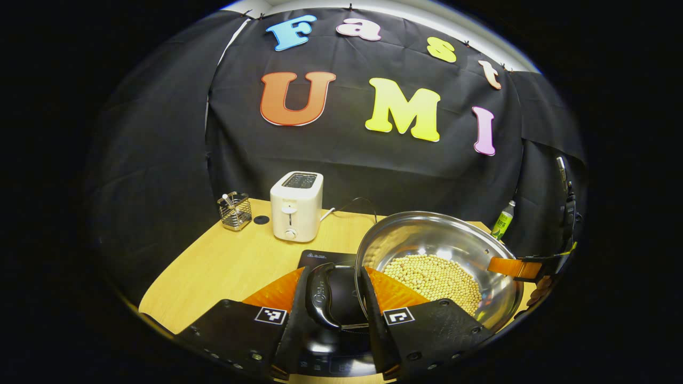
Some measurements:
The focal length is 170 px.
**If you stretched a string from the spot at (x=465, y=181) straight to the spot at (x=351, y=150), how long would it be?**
57.5 cm

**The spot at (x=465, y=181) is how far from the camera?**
66.6 cm

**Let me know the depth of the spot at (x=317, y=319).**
8.5 cm

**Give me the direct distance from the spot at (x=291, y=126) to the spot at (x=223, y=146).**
32.0 cm

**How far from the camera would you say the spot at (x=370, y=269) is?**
13.4 cm

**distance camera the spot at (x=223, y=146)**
58.3 cm

